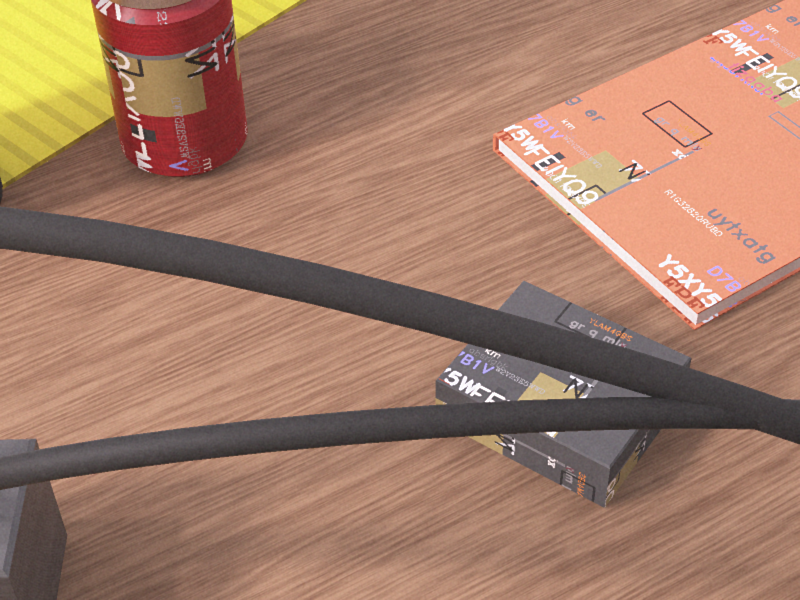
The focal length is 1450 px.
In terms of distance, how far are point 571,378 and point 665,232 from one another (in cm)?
12.0

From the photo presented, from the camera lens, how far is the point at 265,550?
0.59 m

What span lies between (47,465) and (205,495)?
181mm

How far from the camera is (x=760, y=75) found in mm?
779

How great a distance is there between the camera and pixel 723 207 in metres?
0.71

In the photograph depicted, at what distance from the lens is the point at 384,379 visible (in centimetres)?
65.1

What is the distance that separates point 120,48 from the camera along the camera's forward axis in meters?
0.69

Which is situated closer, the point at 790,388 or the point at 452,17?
the point at 790,388

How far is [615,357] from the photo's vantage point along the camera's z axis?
432mm

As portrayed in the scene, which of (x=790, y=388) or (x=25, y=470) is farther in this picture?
(x=790, y=388)

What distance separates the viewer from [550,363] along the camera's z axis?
1.409ft

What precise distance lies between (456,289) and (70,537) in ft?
0.70

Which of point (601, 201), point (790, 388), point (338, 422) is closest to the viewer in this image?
point (338, 422)

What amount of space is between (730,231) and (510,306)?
128 mm

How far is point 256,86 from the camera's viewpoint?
2.624 ft

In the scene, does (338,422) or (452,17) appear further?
(452,17)

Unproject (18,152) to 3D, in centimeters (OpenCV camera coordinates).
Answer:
(-20.0, -7.7, 76.0)

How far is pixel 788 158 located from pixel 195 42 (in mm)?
301

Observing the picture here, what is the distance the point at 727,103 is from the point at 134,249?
1.452 feet

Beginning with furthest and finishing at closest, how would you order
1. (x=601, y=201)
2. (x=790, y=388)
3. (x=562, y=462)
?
1. (x=601, y=201)
2. (x=790, y=388)
3. (x=562, y=462)

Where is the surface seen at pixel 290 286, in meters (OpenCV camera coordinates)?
(-0.031, -0.004, 0.412)

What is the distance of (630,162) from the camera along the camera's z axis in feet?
2.40

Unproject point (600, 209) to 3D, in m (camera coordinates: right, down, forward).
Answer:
(0.098, -0.044, 0.708)
